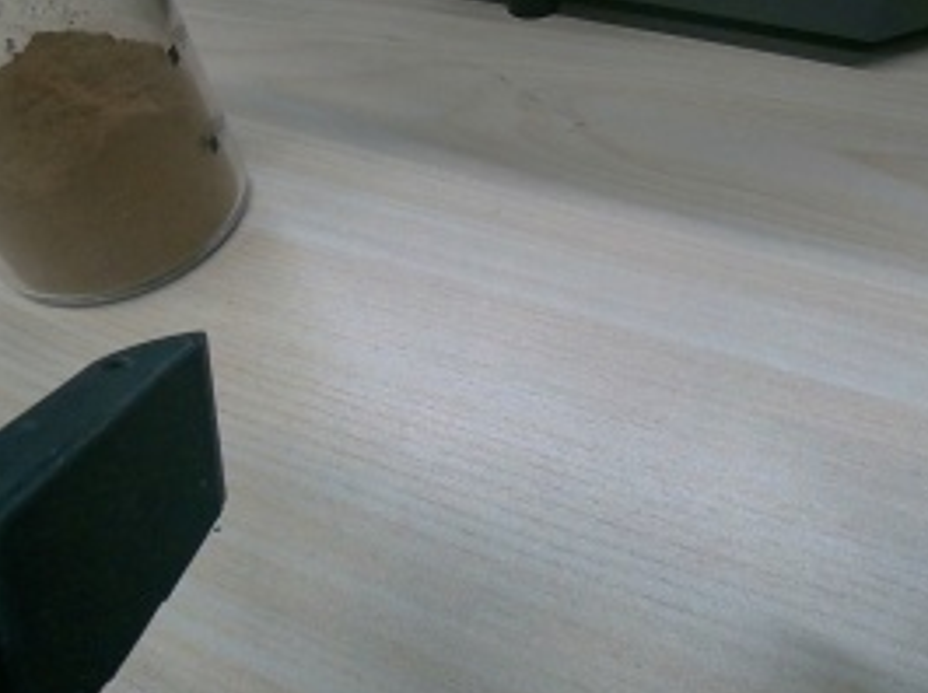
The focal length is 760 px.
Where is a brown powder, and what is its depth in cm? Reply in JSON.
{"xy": [89, 176], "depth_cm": 19.2}
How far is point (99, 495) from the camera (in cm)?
6.8
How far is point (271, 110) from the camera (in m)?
0.285
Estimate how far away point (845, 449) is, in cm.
17.0
